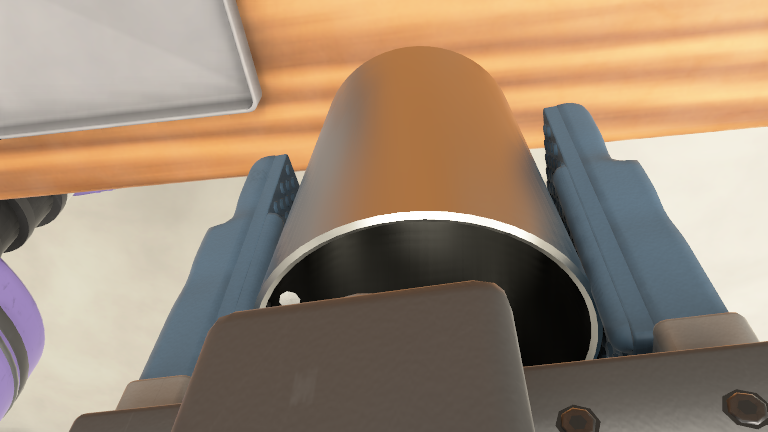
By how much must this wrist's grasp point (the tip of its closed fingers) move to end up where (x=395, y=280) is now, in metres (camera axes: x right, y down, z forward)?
(-0.007, 0.030, 0.006)

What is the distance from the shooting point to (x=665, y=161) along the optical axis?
143.4cm

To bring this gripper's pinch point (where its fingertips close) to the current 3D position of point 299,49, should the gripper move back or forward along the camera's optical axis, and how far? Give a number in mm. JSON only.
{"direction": "forward", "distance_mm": 322}

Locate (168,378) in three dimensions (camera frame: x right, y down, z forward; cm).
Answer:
(-3.6, 2.7, 9.6)

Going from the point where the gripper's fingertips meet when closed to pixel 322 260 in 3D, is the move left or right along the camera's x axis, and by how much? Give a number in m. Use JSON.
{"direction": "left", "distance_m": 0.026}

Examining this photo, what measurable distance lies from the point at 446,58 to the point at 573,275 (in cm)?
7.8

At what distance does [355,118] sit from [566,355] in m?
0.068

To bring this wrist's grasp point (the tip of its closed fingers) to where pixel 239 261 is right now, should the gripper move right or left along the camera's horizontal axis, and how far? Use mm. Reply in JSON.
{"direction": "left", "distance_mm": 40}

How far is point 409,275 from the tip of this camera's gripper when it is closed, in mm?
30

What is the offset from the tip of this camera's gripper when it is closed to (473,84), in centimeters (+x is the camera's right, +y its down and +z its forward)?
(1.2, -2.1, -1.6)

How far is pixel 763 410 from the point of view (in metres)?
0.061

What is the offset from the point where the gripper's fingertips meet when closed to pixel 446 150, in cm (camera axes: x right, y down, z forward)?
(0.2, -0.1, -5.1)

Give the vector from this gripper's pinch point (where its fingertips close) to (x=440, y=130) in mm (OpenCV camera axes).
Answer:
(1, -5, -44)

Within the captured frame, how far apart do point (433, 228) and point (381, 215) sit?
0.092m

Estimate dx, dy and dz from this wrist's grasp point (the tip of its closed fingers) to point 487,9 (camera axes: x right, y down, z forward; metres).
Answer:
(0.072, -0.152, 0.295)

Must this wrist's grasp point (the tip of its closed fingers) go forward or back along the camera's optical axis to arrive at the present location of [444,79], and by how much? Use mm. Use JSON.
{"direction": "back", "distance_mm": 20}

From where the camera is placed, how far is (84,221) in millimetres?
1634

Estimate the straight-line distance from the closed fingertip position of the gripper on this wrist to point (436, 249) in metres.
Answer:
0.027

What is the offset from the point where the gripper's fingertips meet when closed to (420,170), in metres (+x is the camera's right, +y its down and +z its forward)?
(-0.004, 0.004, -0.058)

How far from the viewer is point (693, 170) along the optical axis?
4.745ft
